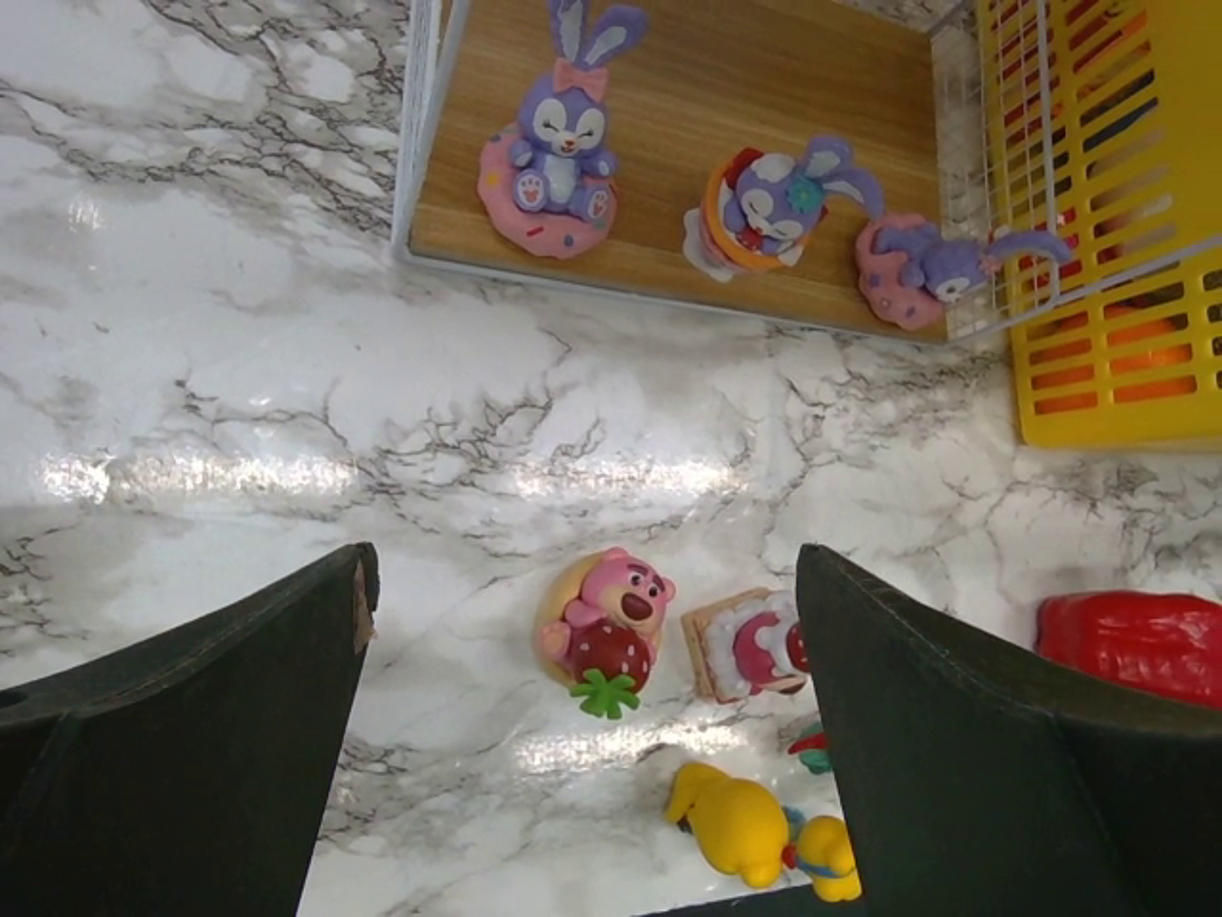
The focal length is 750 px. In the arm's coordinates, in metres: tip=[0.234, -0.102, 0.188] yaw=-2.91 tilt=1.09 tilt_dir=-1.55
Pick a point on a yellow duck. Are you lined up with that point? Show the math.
Yellow duck: at (736, 820)
Spot straight below the gripper: (443, 582)
Gap right in the picture: about 0.109 m
Gap up in the picture: about -0.095 m
Picture right, in the arm's axes = (cos(yaw), sin(yaw)) = (cos(-2.91), sin(-2.91)) = (-0.973, -0.230)
Picture up, in the arm's axes = (-sin(yaw), cos(yaw)) = (0.230, -0.973)
Move = gap right * picture right + gap up * picture up = 0.109 * (-0.973, -0.230) + (-0.095) * (0.230, -0.973) = (-0.128, 0.067) m
New position = tip + move = (0.234, -0.102) + (-0.128, 0.067) = (0.106, -0.035) m
Distance to move = sqrt((-0.128)^2 + 0.067^2) = 0.144 m
Lined up (within 0.02 m)? 0.144 >= 0.02, so no
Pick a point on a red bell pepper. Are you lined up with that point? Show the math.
Red bell pepper: at (1156, 644)
Spot straight below the gripper: (443, 582)
Gap right in the picture: about 0.354 m
Gap up in the picture: about -0.034 m
Picture right, in the arm's axes = (cos(yaw), sin(yaw)) = (cos(-2.91), sin(-2.91)) = (-0.973, -0.230)
Picture up, in the arm's axes = (-sin(yaw), cos(yaw)) = (0.230, -0.973)
Move = gap right * picture right + gap up * picture up = 0.354 * (-0.973, -0.230) + (-0.034) * (0.230, -0.973) = (-0.352, -0.048) m
New position = tip + move = (0.234, -0.102) + (-0.352, -0.048) = (-0.118, -0.150) m
Distance to move = sqrt((-0.352)^2 + (-0.048)^2) = 0.355 m
Lined up (within 0.02 m)? 0.355 >= 0.02, so no
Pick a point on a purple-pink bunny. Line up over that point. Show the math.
Purple-pink bunny: at (774, 205)
Spot straight below the gripper: (443, 582)
Gap right in the picture: about 0.112 m
Gap up in the picture: about 0.146 m
Picture right, in the arm's axes = (cos(yaw), sin(yaw)) = (cos(-2.91), sin(-2.91)) = (-0.973, -0.230)
Picture up, in the arm's axes = (-sin(yaw), cos(yaw)) = (0.230, -0.973)
Move = gap right * picture right + gap up * picture up = 0.112 * (-0.973, -0.230) + 0.146 * (0.230, -0.973) = (-0.075, -0.168) m
New position = tip + move = (0.234, -0.102) + (-0.075, -0.168) = (0.159, -0.270) m
Distance to move = sqrt((-0.075)^2 + (-0.168)^2) = 0.184 m
Lined up to begin with (within 0.02 m)? 0.184 >= 0.02, so no
